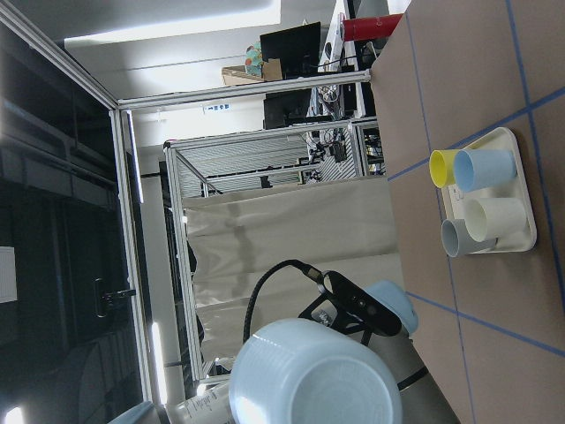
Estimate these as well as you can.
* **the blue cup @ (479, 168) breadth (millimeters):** 66
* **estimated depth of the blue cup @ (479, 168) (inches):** 27.1
